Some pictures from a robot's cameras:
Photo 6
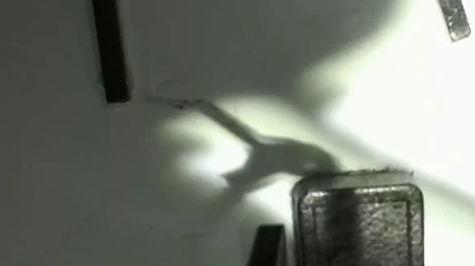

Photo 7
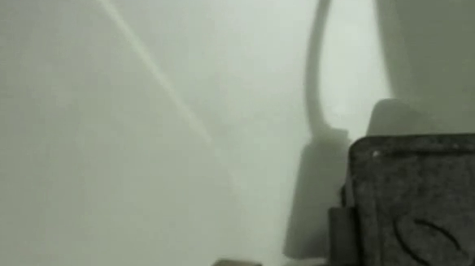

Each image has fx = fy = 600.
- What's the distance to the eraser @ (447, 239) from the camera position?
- 14.7 cm.
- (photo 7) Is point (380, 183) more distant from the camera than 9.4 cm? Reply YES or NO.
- YES.
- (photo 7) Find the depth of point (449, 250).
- 14.5 cm.
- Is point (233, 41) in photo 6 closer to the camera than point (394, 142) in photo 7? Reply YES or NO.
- NO.
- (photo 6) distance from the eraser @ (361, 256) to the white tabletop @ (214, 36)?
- 10.9 cm.
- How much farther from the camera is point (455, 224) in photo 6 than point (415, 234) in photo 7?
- 10.5 cm.
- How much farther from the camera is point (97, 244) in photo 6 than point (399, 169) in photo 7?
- 11.1 cm.
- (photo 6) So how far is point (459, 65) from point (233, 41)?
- 9.5 cm.
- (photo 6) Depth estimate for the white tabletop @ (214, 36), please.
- 25.5 cm.
